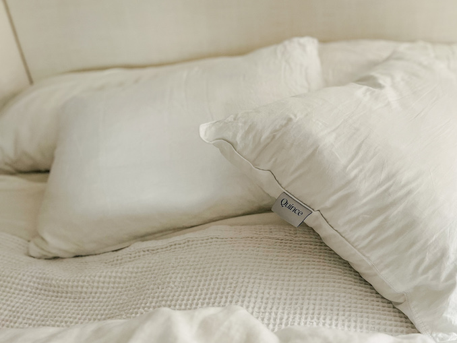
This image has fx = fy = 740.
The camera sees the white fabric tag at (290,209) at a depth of 106.2cm.
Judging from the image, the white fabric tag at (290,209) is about 4.9cm long.
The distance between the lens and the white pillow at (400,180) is 101.6cm.
